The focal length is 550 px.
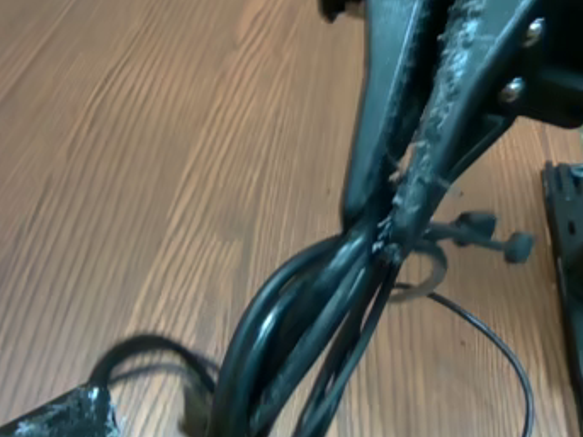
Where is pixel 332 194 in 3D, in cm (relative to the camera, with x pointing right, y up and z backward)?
(4.2, 2.4, -55.1)

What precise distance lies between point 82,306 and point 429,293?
0.29m

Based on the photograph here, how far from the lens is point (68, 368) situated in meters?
0.45

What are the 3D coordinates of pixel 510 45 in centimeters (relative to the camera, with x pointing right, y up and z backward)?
(4.9, 3.9, -11.7)

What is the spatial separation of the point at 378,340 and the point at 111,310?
21.9cm

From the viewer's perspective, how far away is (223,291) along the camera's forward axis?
48.6cm

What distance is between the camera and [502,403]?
1.380 ft

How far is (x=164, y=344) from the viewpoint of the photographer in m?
0.46

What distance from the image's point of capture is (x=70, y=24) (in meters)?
0.71

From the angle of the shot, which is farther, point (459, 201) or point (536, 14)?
point (459, 201)

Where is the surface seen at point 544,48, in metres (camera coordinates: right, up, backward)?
(0.072, 0.049, -0.149)

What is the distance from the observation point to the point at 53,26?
0.71m

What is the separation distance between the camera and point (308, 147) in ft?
1.94

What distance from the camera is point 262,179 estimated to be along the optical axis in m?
0.56

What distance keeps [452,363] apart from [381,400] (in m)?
0.07

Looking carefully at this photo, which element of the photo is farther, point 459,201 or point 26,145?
point 26,145

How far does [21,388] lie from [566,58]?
432mm

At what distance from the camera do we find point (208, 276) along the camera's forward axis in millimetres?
496

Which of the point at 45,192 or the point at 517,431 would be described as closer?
the point at 517,431

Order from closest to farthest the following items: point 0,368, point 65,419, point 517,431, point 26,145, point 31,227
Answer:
point 65,419 → point 517,431 → point 0,368 → point 31,227 → point 26,145

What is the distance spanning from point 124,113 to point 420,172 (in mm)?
555

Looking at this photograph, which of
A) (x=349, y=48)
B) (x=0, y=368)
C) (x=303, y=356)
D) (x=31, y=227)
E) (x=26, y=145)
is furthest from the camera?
(x=349, y=48)

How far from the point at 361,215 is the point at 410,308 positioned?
0.38 metres
